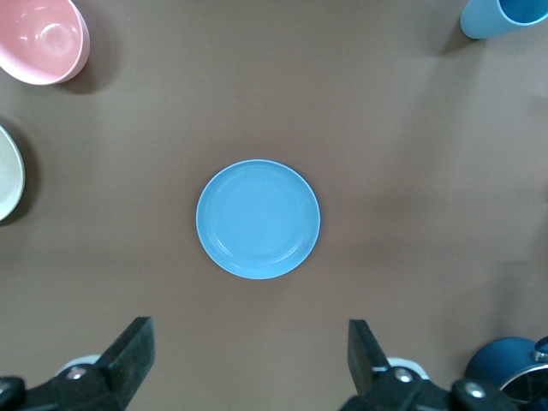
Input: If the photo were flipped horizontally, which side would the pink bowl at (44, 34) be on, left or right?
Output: right
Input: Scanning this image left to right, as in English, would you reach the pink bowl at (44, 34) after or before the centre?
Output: before
